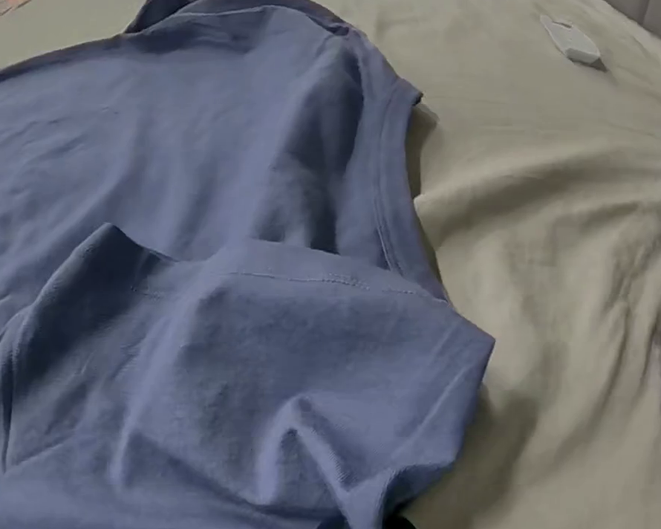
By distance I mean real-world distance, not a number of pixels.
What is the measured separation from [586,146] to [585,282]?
0.442 feet

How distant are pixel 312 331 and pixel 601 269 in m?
0.154

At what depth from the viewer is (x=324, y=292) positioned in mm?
132

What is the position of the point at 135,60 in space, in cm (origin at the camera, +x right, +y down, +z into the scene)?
(-17.4, -18.7, 33.1)

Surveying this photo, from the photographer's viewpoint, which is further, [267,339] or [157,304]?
[157,304]

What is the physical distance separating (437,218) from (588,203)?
4.01 inches

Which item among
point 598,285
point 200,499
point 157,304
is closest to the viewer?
point 200,499

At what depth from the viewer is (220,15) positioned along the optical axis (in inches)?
12.73

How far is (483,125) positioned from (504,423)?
20.0 cm

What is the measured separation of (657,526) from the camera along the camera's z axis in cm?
10.5

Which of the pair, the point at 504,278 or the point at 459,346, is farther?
the point at 504,278

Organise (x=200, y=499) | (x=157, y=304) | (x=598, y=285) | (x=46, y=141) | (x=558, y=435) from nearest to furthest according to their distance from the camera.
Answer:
(x=200, y=499), (x=558, y=435), (x=157, y=304), (x=598, y=285), (x=46, y=141)

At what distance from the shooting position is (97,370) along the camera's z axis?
0.143m

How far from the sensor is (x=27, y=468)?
0.116 metres

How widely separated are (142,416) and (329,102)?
0.622 ft

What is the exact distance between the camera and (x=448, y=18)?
0.413 meters

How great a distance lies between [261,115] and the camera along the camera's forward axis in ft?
0.847

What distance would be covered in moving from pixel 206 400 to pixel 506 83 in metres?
0.323

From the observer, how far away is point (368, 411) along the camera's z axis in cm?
11.8

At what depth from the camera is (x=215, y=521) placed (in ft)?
0.352

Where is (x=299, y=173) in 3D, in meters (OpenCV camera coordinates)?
(-0.015, -0.044, 0.202)

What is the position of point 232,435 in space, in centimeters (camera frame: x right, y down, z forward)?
(-3.1, 5.1, 12.0)

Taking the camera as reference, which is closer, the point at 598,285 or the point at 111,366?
the point at 111,366
